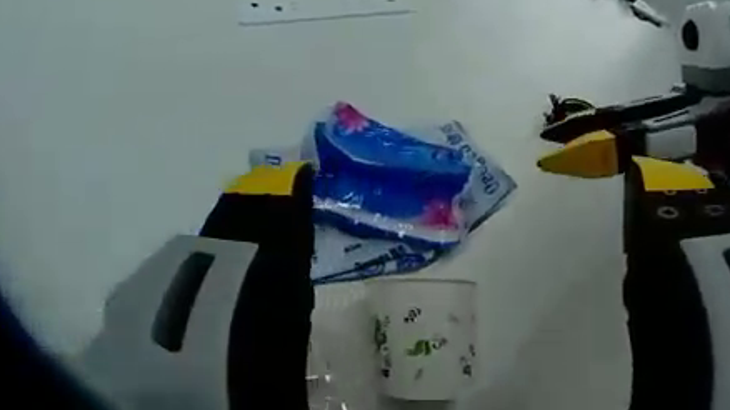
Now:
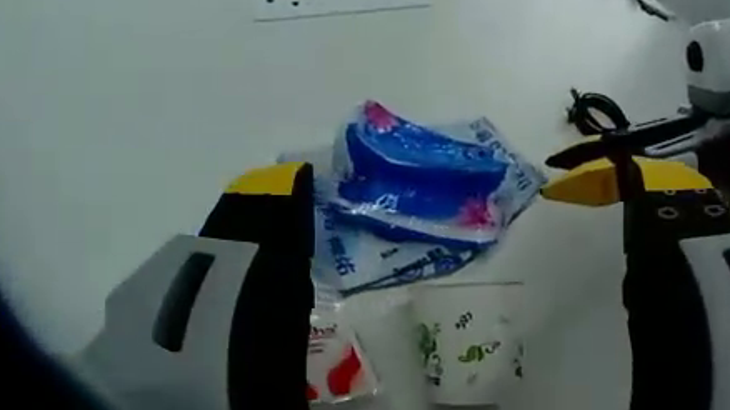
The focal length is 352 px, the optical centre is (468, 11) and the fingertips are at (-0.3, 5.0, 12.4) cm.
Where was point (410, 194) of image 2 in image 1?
[376, 192]
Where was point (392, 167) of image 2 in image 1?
[358, 166]
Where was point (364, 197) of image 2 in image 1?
[330, 193]
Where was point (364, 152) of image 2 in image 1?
[331, 151]
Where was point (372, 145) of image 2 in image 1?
[339, 145]
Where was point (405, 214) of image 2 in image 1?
[370, 211]
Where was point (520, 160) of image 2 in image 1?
[490, 164]
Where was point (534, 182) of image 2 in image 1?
[502, 186]
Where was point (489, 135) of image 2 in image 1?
[459, 139]
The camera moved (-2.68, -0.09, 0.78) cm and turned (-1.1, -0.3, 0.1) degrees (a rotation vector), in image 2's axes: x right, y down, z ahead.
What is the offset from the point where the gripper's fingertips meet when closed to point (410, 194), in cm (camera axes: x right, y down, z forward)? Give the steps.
In image 1: (376, 192)
Lens distortion: too large to triangulate
Depth by eye ≈ 23.6 cm
Right of the camera ≈ -4.3 cm
Down from the camera ≈ 13.7 cm
Offset = (right, down, depth) - fingertips = (-4.3, 13.7, 23.6) - (-0.3, 5.0, 12.4) = (-4.0, 8.7, 11.2) cm
Between the fingers? no
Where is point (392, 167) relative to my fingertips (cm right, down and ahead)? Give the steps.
In image 1: (358, 166)
Lens distortion: too large to triangulate
Depth by eye ≈ 23.4 cm
Right of the camera ≈ -5.5 cm
Down from the camera ≈ 11.3 cm
Offset = (right, down, depth) - fingertips = (-5.5, 11.3, 23.4) - (-0.3, 5.0, 12.4) = (-5.2, 6.3, 11.0) cm
Between the fingers? no
